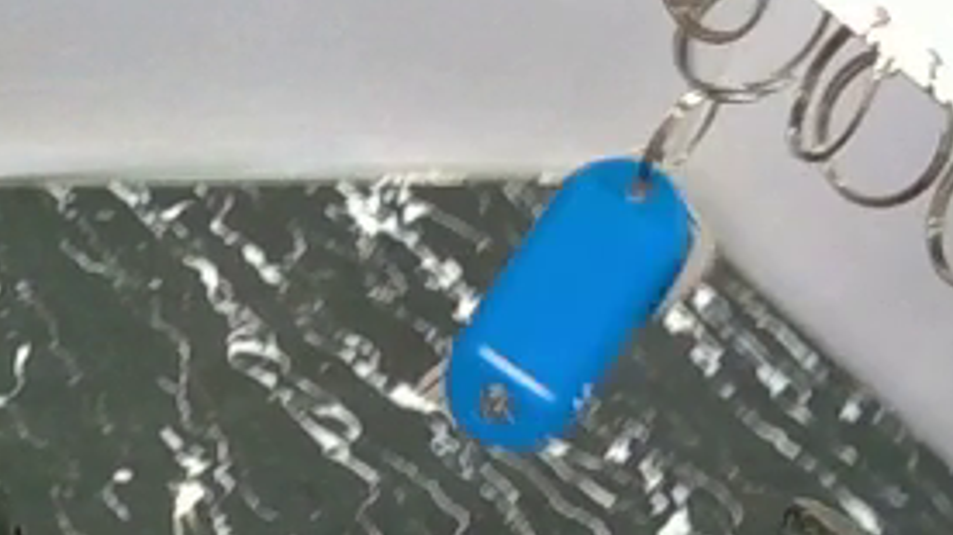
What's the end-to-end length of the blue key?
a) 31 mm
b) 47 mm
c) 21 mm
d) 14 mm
b)

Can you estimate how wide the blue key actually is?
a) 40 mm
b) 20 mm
b)

